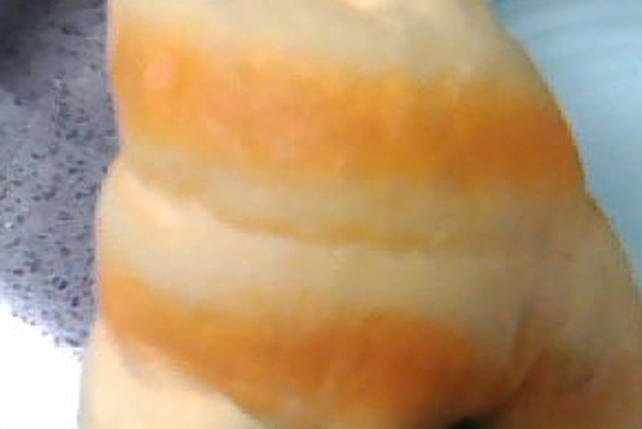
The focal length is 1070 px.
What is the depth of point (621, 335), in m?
0.125
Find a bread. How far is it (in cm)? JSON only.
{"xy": [361, 254], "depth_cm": 10.2}
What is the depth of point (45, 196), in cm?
27.9
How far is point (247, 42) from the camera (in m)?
0.103
